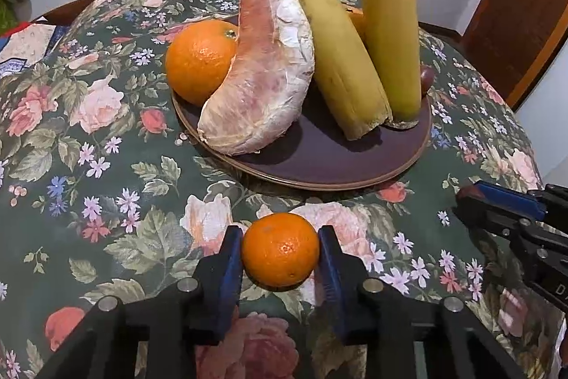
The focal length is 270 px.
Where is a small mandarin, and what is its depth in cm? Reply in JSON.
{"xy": [279, 250], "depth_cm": 10.0}
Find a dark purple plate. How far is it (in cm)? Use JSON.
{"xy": [325, 154], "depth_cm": 16.4}
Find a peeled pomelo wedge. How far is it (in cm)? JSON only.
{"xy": [259, 75], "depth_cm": 12.7}
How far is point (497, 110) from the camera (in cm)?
26.5
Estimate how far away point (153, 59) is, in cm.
19.3
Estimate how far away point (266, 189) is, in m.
0.147
